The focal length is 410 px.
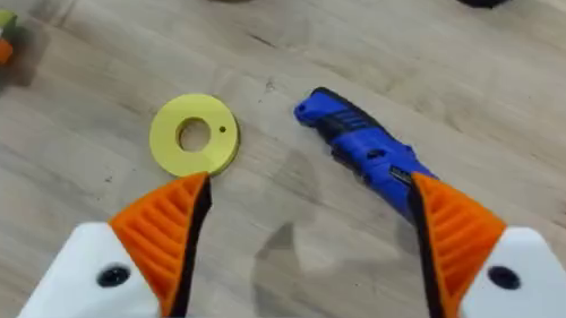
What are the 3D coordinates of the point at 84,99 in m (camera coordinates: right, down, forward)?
(-0.215, -0.065, 0.458)

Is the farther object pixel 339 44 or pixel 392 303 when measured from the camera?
pixel 339 44

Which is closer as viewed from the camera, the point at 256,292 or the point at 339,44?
the point at 256,292

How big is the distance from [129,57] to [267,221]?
23.9cm

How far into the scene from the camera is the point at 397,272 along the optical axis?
1.322 ft

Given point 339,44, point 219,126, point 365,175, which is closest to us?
point 365,175

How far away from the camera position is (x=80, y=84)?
1.515ft

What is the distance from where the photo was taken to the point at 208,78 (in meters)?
0.456

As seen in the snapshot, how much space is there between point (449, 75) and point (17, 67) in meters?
0.477

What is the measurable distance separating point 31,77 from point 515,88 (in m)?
0.529

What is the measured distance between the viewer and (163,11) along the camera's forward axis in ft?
1.563

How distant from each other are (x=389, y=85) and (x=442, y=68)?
0.061 metres

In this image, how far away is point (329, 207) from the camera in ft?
1.377

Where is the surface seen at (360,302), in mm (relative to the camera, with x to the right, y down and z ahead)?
(75, 140, 399)

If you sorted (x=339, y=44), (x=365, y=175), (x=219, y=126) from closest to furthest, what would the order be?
(x=365, y=175) → (x=219, y=126) → (x=339, y=44)

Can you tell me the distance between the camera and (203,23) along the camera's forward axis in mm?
471

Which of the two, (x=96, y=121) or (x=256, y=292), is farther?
(x=96, y=121)

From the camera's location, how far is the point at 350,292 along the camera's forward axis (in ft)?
1.316

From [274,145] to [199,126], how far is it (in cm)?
8.1

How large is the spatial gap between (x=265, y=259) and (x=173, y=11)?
295mm

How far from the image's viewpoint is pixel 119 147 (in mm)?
444

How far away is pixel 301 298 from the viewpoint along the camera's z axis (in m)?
0.402

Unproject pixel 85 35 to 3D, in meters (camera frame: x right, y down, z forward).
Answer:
(-0.222, -0.139, 0.474)
